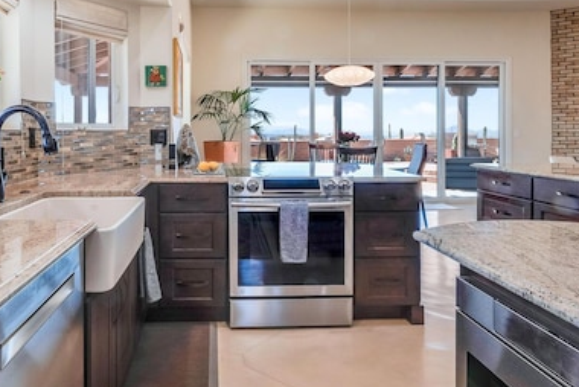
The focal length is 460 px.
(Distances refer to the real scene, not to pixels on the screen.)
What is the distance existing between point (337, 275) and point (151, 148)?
1628 millimetres

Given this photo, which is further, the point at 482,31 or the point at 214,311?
the point at 482,31

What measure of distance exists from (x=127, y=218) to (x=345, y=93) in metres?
5.96

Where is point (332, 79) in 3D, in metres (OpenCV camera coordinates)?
(0.52, -1.45, 5.91)

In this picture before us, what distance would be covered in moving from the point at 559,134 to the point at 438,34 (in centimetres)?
238

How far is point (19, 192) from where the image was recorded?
78.5 inches

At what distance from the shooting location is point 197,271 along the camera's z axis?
9.09 feet

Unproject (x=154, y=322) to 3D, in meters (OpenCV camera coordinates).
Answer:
(-0.84, 0.79, 2.80)

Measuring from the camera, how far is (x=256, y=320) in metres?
2.80

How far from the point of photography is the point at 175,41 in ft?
11.7

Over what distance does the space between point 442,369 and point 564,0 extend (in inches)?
254

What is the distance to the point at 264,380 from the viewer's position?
88.1 inches

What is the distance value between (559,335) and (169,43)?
3.13 metres

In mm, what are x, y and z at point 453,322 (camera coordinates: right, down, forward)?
(991, 789, 3050)

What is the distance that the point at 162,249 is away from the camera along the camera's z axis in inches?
106

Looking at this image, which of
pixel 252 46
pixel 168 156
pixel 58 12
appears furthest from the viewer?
pixel 252 46

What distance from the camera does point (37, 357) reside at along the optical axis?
992 mm

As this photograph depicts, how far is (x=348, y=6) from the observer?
22.1 ft

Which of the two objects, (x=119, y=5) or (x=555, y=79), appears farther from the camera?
(x=555, y=79)

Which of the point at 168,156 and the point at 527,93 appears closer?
the point at 168,156

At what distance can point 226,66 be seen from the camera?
21.8 feet

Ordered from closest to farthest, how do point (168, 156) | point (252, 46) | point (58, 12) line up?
point (58, 12), point (168, 156), point (252, 46)

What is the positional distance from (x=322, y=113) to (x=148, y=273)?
522 centimetres
